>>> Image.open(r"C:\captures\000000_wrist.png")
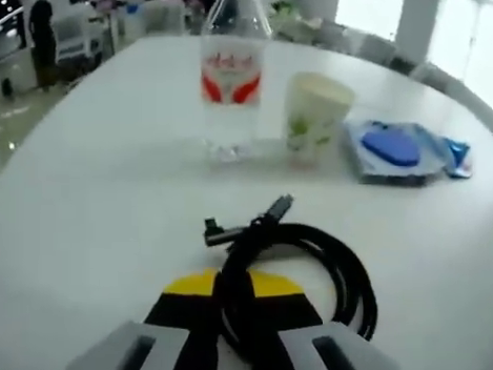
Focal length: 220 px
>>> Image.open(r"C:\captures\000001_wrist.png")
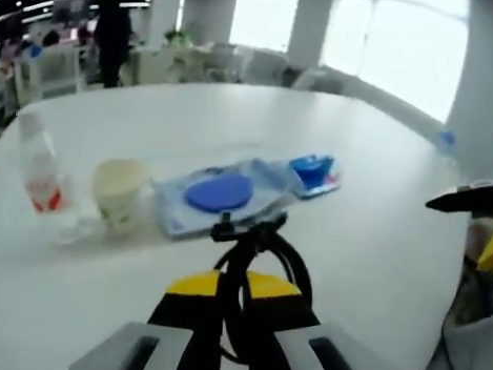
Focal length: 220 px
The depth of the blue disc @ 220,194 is 33.9 centimetres.
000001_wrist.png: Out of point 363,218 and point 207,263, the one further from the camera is point 363,218.
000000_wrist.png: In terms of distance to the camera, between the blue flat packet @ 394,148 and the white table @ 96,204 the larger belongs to the blue flat packet.
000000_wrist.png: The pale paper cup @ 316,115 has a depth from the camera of 18.0 centimetres.
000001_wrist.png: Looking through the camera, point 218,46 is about 263.8 centimetres away.
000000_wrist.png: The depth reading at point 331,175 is 22.2 centimetres.
